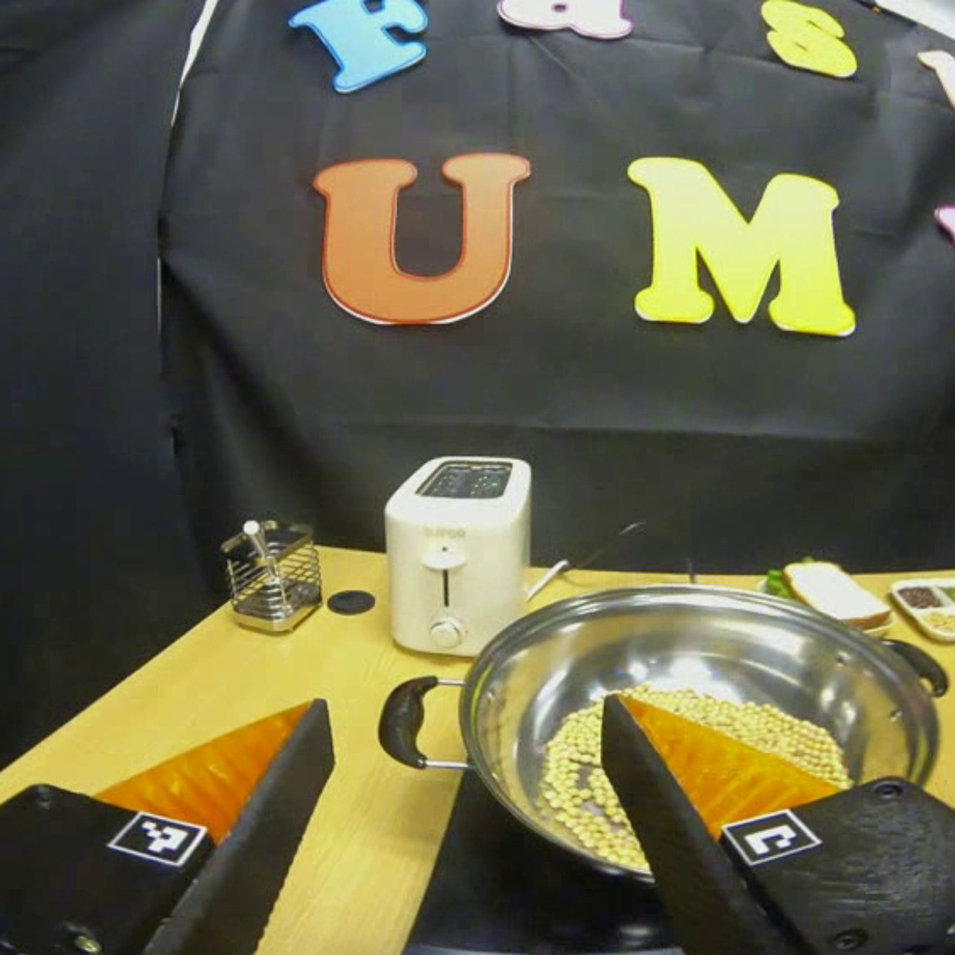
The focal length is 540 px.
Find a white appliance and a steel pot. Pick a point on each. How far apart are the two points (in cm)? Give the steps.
White appliance: pixel (457, 513), depth ≈ 43.2 cm
Steel pot: pixel (735, 643), depth ≈ 34.6 cm
Difference in the image plane ≈ 23.0 cm
Depth difference = 43.2 − 34.6 = 8.6 cm
Straight-line distance = √(difference in the image plane² + depth difference²) = √(23.0² + 8.6²) = 24.6 cm
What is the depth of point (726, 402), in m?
0.683
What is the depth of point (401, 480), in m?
0.748
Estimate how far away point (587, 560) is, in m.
0.750
